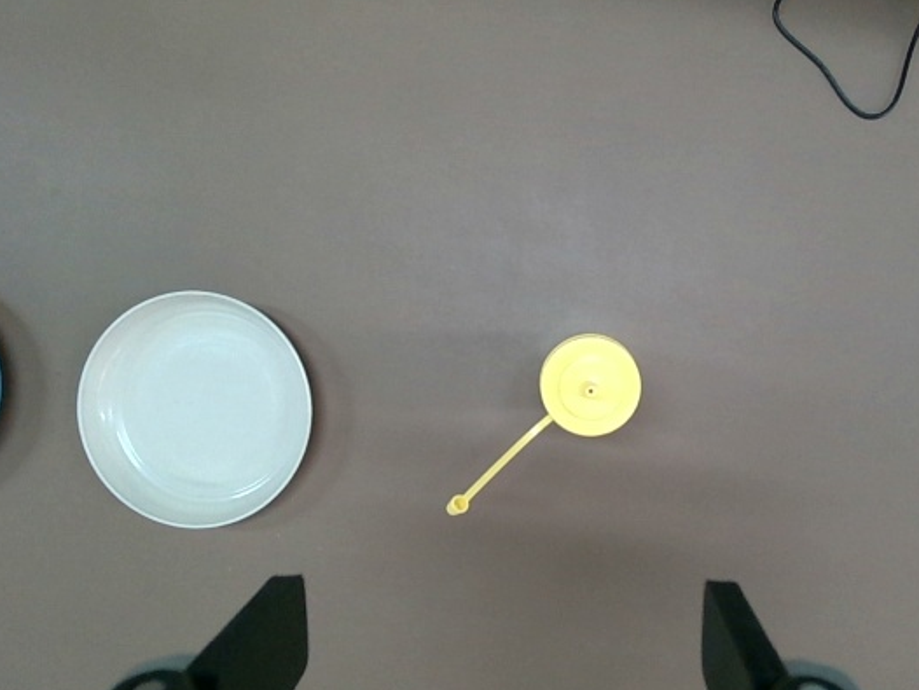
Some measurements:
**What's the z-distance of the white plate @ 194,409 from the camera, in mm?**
577

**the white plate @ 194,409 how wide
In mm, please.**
196

